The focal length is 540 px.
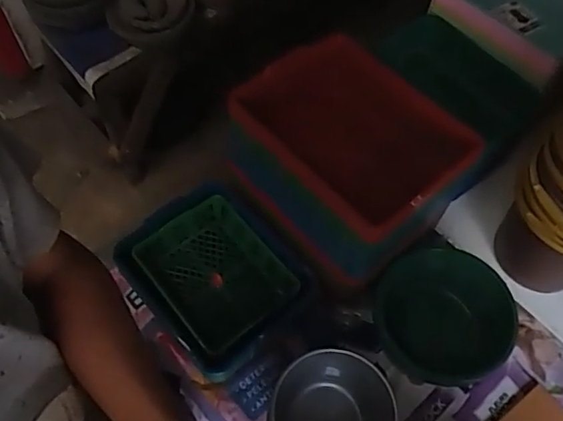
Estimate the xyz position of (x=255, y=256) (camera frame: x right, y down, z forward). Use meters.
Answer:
(-0.054, 0.094, 1.092)

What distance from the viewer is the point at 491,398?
3.511ft

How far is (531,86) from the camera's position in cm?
112.4

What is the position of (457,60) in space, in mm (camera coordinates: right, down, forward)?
(395, -338, 1204)

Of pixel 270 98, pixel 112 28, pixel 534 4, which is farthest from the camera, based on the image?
pixel 112 28

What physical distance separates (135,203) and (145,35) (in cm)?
55.3

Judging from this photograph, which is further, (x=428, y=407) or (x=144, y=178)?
(x=144, y=178)

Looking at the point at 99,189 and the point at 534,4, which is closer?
the point at 534,4

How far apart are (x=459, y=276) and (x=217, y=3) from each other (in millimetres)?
908

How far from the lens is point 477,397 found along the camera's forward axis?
3.504 ft

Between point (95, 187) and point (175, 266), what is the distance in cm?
73.1

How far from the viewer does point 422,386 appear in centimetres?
106.0

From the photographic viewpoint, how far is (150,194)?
1676 mm

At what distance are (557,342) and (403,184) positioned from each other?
0.51 m

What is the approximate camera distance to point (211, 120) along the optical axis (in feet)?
4.99

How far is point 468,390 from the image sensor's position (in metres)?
1.07

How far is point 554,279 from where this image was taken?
1.10 meters

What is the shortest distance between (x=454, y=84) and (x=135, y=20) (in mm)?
791

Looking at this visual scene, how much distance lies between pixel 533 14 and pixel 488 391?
2.656ft

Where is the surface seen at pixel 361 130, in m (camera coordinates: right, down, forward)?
(0.147, -0.147, 0.981)

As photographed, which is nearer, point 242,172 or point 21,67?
point 242,172

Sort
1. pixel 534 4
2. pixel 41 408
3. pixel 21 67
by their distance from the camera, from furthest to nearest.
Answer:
1. pixel 21 67
2. pixel 534 4
3. pixel 41 408

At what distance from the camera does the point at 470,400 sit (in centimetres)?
106.1
